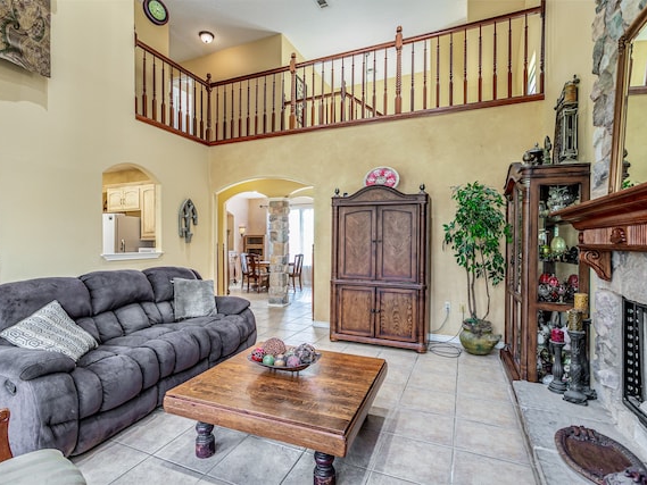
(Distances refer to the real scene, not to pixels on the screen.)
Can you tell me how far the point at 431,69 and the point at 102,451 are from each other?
6.82 meters

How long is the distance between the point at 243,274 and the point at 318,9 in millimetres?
5608

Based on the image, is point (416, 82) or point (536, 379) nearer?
point (536, 379)

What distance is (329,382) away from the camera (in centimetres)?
202

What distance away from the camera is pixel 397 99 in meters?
4.49

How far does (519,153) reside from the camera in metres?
3.98

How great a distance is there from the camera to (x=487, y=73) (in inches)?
217

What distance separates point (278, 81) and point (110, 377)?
18.3 feet

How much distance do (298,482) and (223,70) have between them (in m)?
7.27

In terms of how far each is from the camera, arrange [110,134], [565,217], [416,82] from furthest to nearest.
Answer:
[416,82] > [110,134] > [565,217]

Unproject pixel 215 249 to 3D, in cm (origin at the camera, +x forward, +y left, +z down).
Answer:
(576, 187, 12)

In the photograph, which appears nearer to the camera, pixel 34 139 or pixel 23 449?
pixel 23 449

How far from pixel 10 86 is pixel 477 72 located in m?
6.21

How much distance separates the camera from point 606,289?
2198mm

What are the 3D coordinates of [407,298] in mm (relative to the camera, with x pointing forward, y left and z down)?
(3939, -966, 645)

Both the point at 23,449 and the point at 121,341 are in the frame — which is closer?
the point at 23,449

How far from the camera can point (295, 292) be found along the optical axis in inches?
319

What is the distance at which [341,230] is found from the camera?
426 centimetres

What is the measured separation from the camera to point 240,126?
5512 millimetres

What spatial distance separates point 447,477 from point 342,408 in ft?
2.34

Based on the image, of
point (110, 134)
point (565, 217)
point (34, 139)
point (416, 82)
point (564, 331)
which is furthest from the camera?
point (416, 82)

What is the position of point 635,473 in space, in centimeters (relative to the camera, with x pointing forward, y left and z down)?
(149, -133, 98)

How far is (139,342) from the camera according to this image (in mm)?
2595
